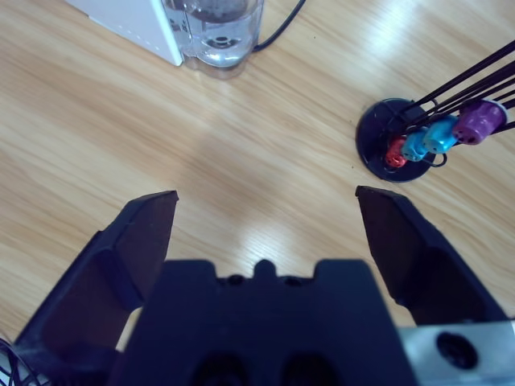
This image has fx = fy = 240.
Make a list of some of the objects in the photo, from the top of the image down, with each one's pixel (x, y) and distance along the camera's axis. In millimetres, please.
- white coffee machine: [216, 38], 227 mm
- purple coffee capsule: [477, 121], 180 mm
- blue coffee capsule: [438, 138], 213 mm
- blue coffee capsule: [414, 149], 243 mm

